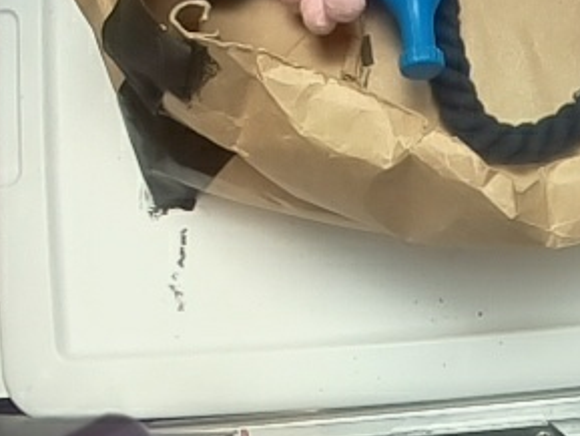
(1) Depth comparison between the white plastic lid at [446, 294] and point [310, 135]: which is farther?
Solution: white plastic lid at [446, 294]
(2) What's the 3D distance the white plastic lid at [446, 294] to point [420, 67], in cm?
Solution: 9.9
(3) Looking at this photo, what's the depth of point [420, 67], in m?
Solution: 0.253
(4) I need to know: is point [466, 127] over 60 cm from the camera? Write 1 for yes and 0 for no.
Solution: 0
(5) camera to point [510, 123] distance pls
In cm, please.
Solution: 28.7
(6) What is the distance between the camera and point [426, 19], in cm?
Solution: 25.5
